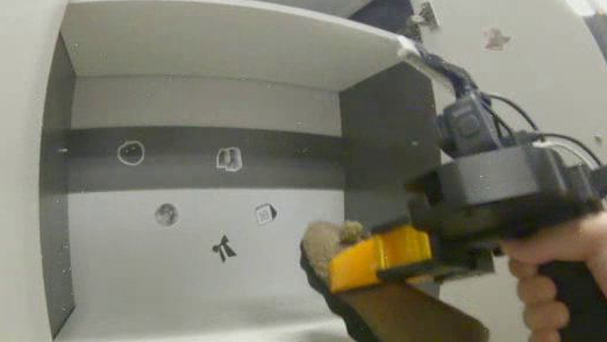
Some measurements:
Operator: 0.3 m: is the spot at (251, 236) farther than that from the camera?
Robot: yes
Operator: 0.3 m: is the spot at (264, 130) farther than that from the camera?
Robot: yes
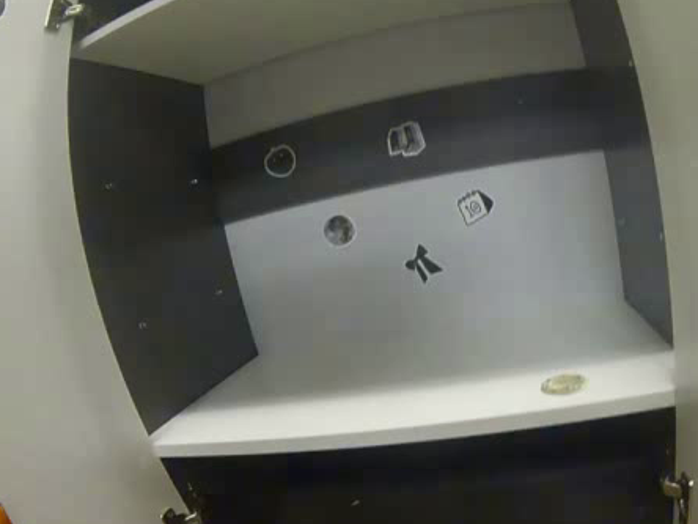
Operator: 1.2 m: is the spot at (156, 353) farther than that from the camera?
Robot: no
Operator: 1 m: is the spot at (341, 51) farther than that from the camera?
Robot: no
